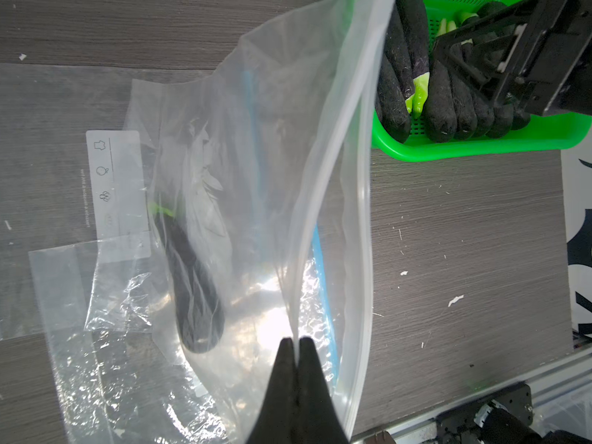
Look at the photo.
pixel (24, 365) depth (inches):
10.1
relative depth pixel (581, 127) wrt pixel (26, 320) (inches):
3.7
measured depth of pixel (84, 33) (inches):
10.3
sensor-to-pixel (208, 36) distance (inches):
11.8
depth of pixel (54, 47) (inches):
10.0
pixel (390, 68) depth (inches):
12.9
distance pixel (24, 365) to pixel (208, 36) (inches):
15.6
